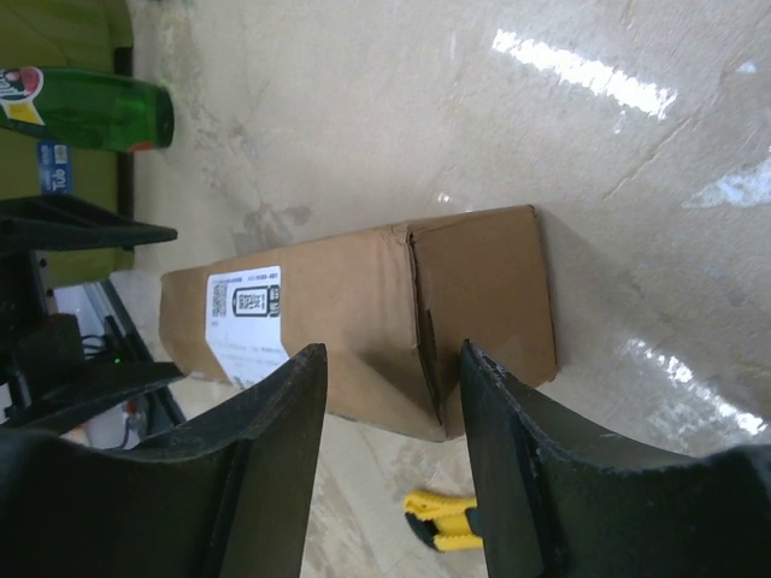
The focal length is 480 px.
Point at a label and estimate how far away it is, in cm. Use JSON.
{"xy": [19, 83], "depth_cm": 36.2}
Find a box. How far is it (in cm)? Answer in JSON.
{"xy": [392, 295], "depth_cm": 14.1}
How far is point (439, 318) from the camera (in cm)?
14.0
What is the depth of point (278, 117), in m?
0.316
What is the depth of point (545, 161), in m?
0.186
